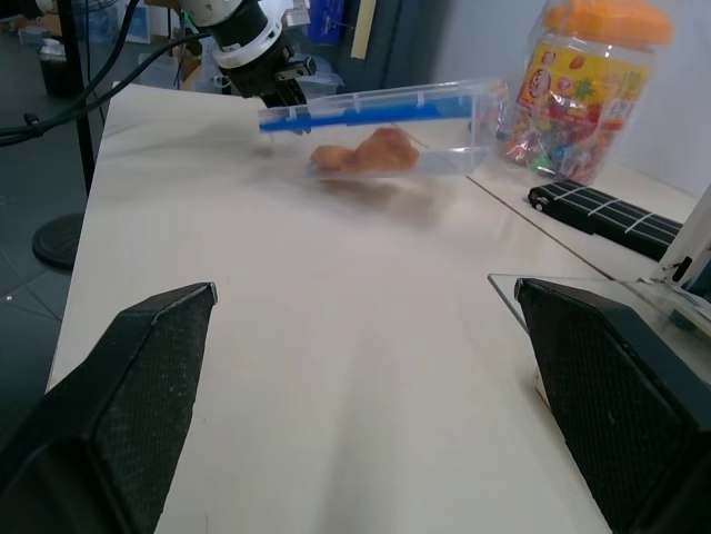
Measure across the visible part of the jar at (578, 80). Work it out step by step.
True span: about 14.5 cm
Edge pixels: (527, 60), (637, 103)
Span in the image = sqrt((637 - 527)^2 + (103 - 60)^2) = 118 px
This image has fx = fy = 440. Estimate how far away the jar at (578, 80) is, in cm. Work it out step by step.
Distance from the camera = focal length * true span / span in the image = 440 * 14.5 / 118 = 54.1 cm
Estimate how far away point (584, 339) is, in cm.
7.5
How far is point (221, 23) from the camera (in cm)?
35.7
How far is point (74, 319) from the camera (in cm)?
21.2
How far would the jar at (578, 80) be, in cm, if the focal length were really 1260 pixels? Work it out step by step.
Distance from the camera = focal length * true span / span in the image = 1260 * 14.5 / 118 = 154.8 cm
